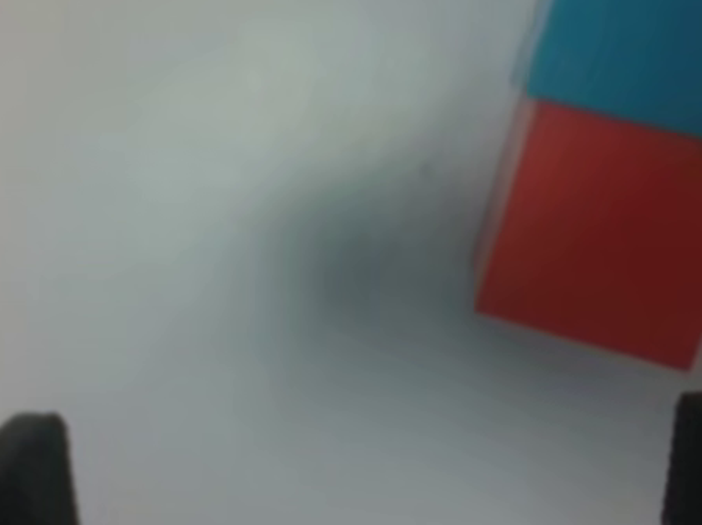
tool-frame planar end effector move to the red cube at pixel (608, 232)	right 4.6 centimetres, then up 0.7 centimetres
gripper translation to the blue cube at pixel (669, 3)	right 5.5 centimetres, then up 4.5 centimetres, then forward 6.6 centimetres
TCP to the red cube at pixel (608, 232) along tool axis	5.4 centimetres
